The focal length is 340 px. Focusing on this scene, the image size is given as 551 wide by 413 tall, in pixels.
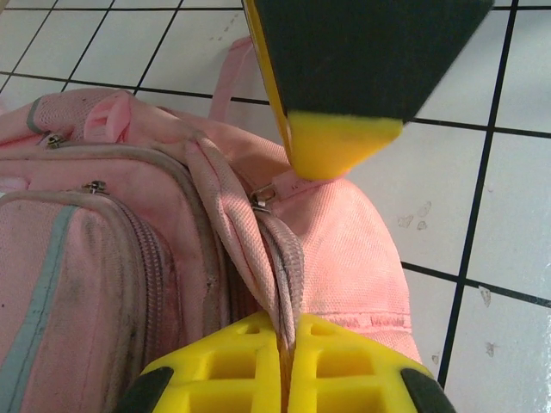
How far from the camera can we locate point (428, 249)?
0.660 feet

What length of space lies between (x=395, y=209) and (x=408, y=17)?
0.151m

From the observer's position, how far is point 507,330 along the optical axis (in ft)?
0.578

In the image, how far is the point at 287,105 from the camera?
0.297 feet

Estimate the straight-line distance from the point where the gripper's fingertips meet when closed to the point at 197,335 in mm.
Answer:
34

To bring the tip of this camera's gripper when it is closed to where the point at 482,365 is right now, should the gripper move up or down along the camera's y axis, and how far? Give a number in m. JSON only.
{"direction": "down", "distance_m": 0.047}

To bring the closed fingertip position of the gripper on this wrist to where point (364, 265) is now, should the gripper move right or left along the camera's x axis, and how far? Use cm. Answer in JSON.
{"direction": "right", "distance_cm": 3.0}

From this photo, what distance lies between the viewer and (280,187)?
0.417 ft

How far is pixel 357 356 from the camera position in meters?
0.070

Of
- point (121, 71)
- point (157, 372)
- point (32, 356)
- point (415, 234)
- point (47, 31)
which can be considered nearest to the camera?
point (157, 372)

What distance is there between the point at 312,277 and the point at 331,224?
2.3cm

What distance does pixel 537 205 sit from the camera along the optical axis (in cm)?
19.2

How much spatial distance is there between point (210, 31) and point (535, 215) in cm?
30.3

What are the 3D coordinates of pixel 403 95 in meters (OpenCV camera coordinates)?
(0.034, -0.030, 0.089)

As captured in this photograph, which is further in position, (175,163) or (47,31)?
(47,31)

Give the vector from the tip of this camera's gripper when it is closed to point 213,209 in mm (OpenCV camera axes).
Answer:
(-20, -34, 10)

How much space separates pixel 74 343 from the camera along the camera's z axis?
123mm

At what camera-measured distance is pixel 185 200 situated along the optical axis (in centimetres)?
12.8

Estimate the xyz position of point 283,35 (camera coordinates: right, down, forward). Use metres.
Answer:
(0.002, -0.041, 0.080)

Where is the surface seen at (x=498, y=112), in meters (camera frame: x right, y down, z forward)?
(0.144, -0.062, 0.217)

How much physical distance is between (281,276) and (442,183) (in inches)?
6.44

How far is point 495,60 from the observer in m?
0.229

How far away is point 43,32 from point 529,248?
537 mm

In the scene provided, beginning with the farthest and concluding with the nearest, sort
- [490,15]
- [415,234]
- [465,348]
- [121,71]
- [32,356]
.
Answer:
[121,71], [490,15], [415,234], [465,348], [32,356]

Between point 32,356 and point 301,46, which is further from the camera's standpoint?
point 32,356

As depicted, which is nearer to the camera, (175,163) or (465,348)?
(175,163)

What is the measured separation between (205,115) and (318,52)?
223 mm
